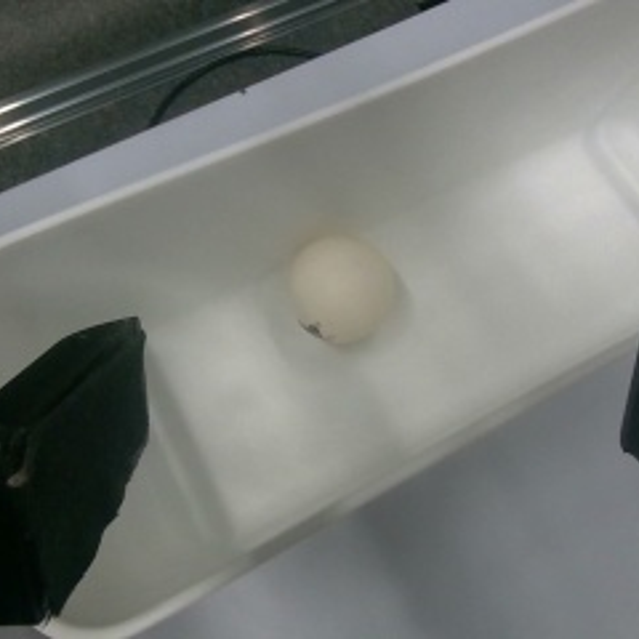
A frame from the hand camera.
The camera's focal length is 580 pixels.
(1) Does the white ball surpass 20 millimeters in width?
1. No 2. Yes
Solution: 2.
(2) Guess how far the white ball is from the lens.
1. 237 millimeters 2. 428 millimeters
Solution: 1.
